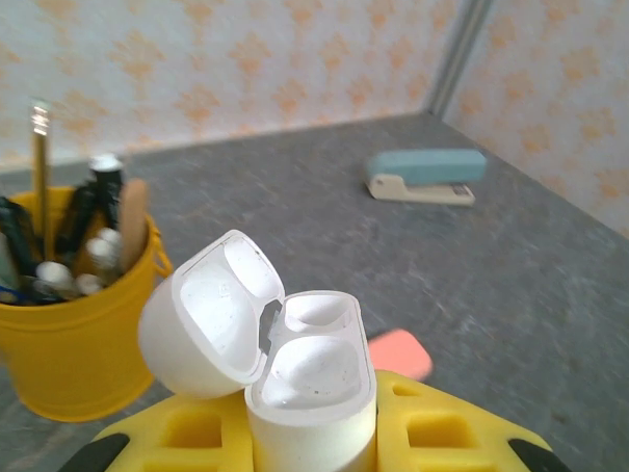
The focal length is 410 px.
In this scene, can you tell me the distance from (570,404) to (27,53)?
0.592 m

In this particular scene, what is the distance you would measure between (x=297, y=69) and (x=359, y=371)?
587mm

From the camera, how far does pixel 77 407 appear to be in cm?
24.3

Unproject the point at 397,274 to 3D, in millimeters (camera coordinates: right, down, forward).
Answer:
(84, 40, 416)

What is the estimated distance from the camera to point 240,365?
66 millimetres

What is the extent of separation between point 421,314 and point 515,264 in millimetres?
162

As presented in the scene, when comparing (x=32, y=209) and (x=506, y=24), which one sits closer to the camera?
(x=32, y=209)

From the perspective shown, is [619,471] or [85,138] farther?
[85,138]

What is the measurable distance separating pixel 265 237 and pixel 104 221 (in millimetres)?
193

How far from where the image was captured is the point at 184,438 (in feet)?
0.231

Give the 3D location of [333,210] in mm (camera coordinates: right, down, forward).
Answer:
(22, -29, 478)

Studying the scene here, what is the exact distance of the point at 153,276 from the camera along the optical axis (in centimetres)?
24.0

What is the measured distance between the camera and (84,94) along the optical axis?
44.9 cm

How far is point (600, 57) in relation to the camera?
0.593m

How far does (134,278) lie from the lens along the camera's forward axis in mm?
210

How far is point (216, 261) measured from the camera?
0.272 ft

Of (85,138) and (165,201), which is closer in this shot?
(165,201)

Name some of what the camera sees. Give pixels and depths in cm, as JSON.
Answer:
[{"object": "white charging case", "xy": [315, 391], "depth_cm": 6.8}]
